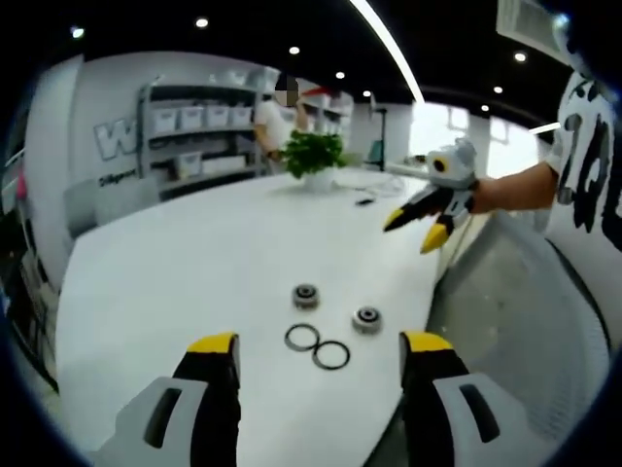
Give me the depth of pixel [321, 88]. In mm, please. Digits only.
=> 3387
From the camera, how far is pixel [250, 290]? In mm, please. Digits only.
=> 332
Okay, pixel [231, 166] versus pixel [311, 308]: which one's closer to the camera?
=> pixel [311, 308]
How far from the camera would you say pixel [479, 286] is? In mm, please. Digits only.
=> 249
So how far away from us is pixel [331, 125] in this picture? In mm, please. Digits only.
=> 3765
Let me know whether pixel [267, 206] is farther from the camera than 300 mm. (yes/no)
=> Yes.
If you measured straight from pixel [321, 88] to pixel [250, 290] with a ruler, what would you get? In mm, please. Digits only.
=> 4378
